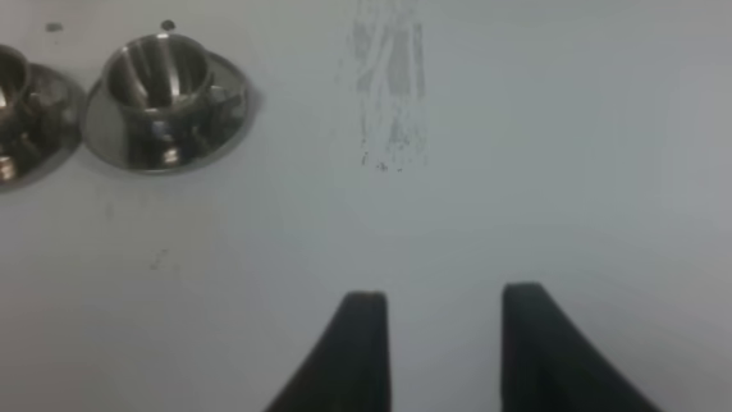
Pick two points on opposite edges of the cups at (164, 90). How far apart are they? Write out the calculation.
Real size ≈ 6.2 cm
Opposite edges: (139, 39), (187, 135)
Size in the image = √((187 - 139)² + (135 - 39)²) = 107 px
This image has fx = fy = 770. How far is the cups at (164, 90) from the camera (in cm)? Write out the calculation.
Depth = focal length × real size / size in the image = 770 × 6.2 / 107 = 44.6 cm
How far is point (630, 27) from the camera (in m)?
0.51
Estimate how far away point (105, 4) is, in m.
0.52
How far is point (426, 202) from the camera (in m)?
0.42
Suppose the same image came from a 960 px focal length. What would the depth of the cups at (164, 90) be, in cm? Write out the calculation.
Depth = focal length × real size / size in the image = 960 × 6.2 / 107 = 55.6 cm
